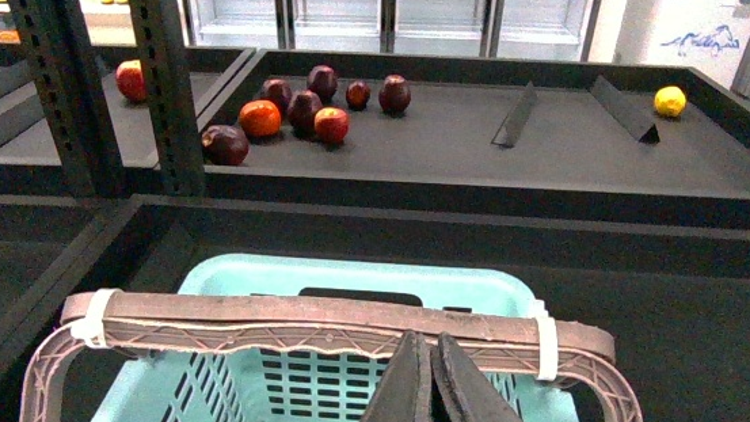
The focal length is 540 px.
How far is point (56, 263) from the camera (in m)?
0.68
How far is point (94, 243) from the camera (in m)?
0.71
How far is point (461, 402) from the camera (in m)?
0.08
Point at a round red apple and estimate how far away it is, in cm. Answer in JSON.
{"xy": [330, 122], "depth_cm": 115.3}
